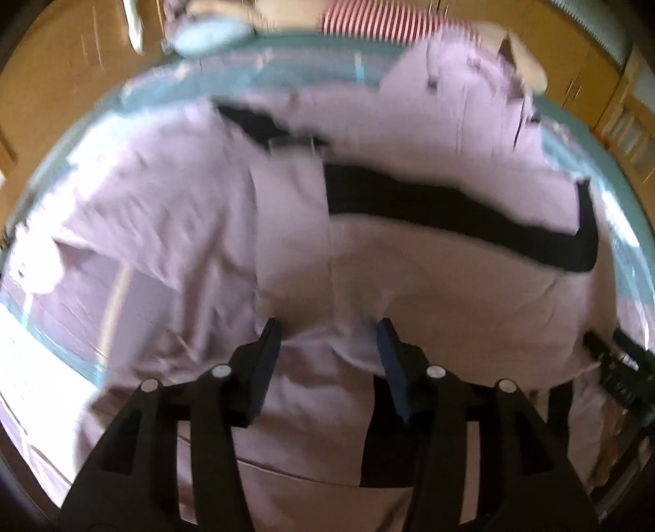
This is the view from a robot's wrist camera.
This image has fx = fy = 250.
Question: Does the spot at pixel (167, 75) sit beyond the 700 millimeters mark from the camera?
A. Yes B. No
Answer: B

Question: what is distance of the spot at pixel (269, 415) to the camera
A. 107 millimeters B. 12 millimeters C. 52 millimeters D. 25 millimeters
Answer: A

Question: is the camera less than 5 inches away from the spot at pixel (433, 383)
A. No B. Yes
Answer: B

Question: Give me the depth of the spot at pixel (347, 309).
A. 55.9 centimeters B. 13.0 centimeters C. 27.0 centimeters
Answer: B

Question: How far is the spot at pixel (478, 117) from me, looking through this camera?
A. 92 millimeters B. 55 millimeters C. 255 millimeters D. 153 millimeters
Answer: C

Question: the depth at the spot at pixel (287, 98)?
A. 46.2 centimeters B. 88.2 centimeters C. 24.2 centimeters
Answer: C

